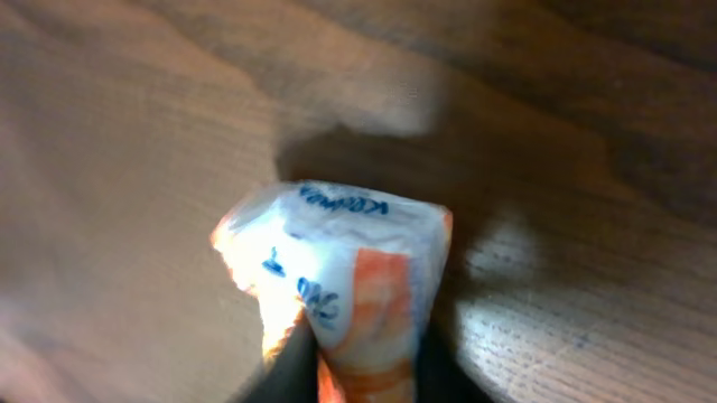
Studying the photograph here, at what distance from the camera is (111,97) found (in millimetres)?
111

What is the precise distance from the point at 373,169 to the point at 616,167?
47mm

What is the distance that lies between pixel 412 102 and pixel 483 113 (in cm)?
1.4

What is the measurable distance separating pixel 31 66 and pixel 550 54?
15.4cm

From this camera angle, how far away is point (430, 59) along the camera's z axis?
0.070 meters

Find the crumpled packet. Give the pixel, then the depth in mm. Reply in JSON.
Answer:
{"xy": [337, 269], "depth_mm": 68}

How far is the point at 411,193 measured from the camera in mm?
83

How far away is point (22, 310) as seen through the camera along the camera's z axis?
223 millimetres

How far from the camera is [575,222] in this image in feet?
0.234

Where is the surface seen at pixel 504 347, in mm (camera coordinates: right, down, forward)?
(37, 37, 91)

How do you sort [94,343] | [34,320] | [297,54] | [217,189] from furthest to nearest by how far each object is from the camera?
[34,320], [94,343], [217,189], [297,54]

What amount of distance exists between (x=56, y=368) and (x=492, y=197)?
30.9 centimetres

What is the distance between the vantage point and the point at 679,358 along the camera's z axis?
74 millimetres

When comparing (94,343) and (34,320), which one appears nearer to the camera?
(94,343)

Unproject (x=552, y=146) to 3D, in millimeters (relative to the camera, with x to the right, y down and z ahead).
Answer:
(37, -10, 67)

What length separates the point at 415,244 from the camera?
0.070m

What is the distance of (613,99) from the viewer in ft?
0.199

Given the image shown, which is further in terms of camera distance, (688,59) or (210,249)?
(210,249)
